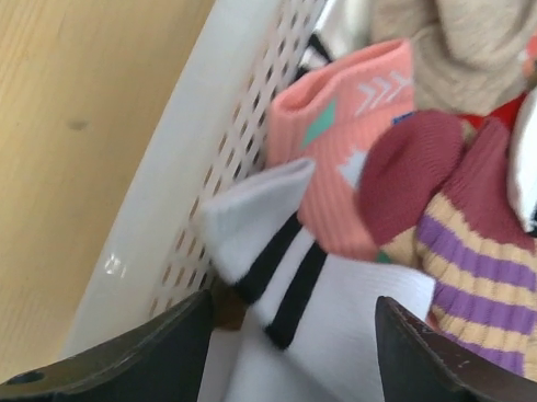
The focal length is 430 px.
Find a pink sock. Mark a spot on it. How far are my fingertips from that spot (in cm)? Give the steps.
Where the fingertips would meet: pixel (292, 305), depth ≈ 14.9 cm
Pink sock: pixel (327, 119), depth ≈ 17.1 cm
Forward = object depth - fingertip depth = 17.1 - 14.9 = 2.2 cm
Right of the fingertips ≈ 1.3 cm
Down from the fingertips ≈ -7.1 cm
Straight-line distance = sqrt(forward^2 + right^2 + down^2) = sqrt(2.2^2 + 1.3^2 + (-7.1)^2) = 7.5 cm
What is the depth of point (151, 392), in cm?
9.5
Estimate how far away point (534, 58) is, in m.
0.21
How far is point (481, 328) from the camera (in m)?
0.19
